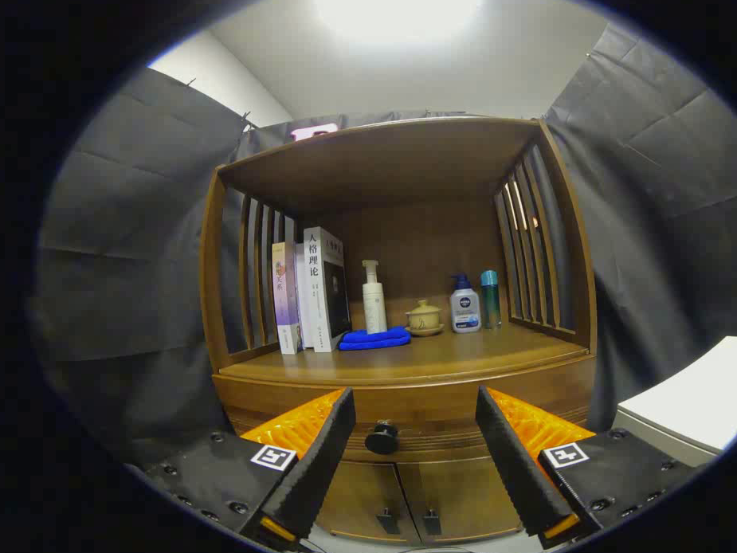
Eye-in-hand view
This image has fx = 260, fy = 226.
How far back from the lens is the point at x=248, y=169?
Maybe 374 millimetres.
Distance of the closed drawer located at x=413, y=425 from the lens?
The closed drawer located at x=413, y=425 sits about 244 millimetres away.
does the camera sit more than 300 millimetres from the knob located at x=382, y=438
Nope.
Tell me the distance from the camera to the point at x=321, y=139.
Roughly 328 millimetres from the viewpoint.
